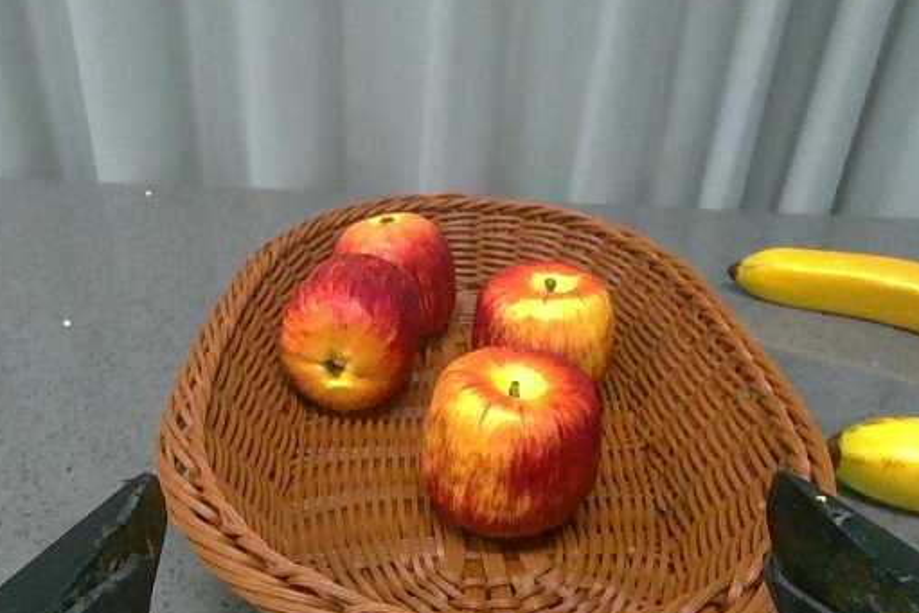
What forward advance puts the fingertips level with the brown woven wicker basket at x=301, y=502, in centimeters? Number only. 14.4
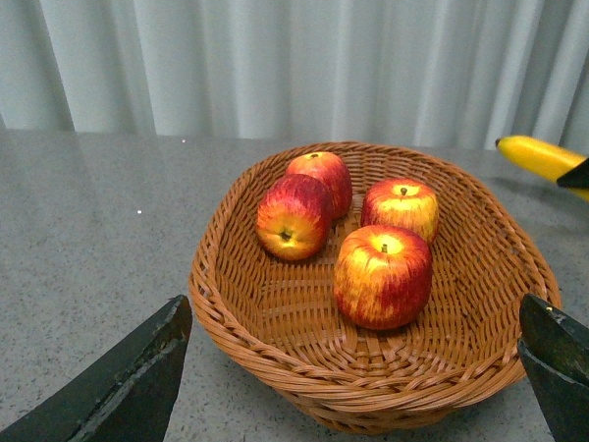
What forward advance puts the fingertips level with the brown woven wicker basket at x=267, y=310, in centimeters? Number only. 14.4
